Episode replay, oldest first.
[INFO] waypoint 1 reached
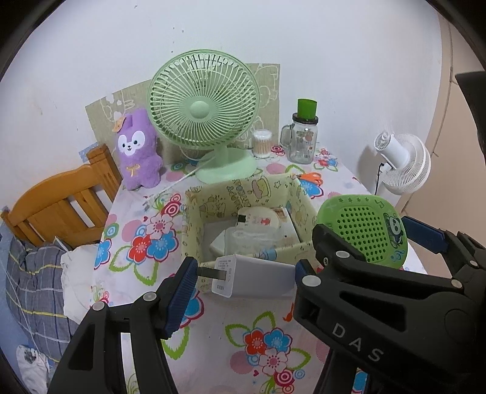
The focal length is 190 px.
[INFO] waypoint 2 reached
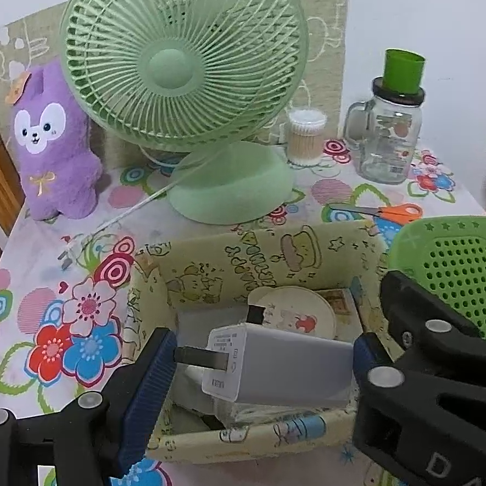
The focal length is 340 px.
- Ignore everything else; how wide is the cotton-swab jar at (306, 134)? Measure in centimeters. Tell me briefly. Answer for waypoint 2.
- The cotton-swab jar at (306, 134): about 6.1 cm.
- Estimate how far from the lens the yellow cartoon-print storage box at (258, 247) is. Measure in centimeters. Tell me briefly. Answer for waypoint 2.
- About 27.0 cm.
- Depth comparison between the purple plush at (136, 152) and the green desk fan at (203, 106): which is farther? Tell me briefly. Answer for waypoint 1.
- The purple plush.
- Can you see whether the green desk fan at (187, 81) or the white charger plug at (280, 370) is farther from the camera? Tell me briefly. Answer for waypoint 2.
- Farther: the green desk fan
